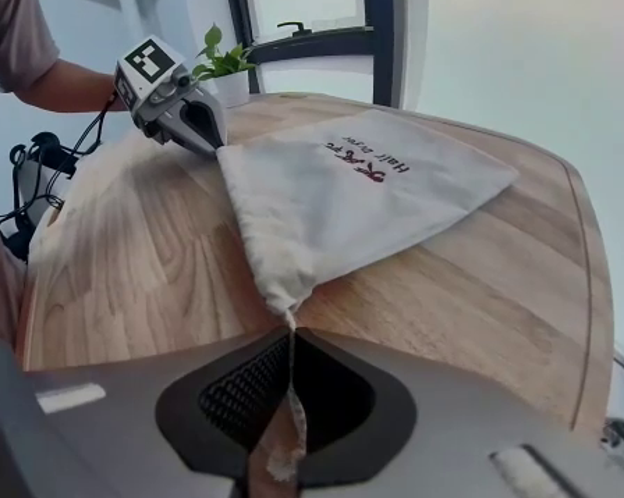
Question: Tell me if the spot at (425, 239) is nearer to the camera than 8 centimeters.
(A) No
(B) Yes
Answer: (A) No

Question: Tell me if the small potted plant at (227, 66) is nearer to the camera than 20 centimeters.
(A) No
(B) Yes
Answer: (A) No

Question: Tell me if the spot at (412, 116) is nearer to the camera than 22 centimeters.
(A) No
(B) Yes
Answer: (A) No

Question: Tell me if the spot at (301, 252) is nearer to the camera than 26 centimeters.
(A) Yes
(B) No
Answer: (A) Yes

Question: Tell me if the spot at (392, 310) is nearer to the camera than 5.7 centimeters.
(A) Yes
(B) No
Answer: (B) No

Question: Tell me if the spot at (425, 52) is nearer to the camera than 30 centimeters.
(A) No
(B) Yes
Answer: (A) No

